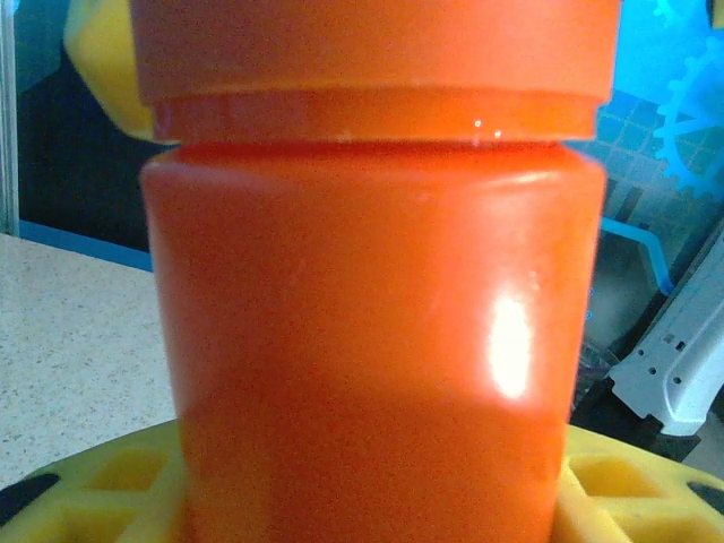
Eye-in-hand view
lens-to-orange bottle near column 373, row 341 distance: 4.6 cm
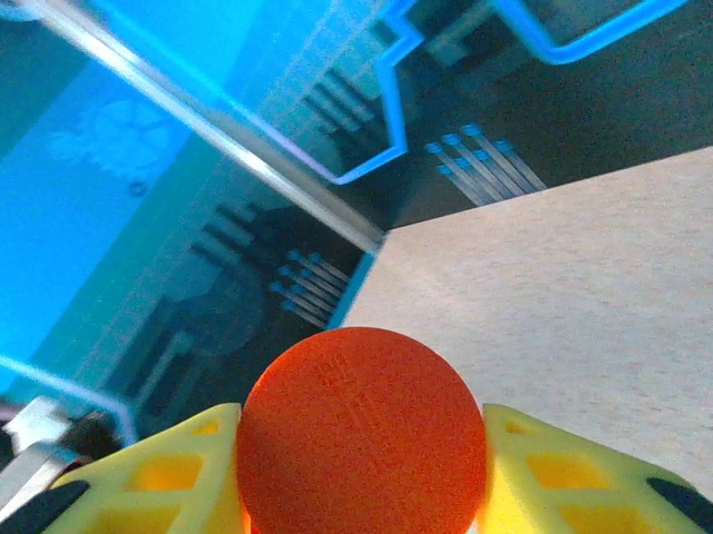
lens-to-cap near column 362, row 433 distance: 7.9 cm
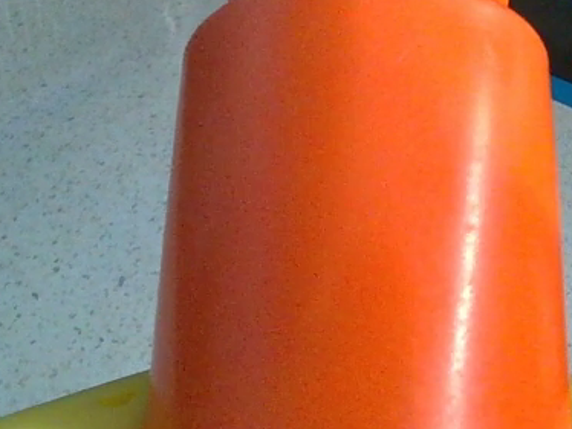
lens-to-orange bottle near column 361, row 219 distance: 5.9 cm
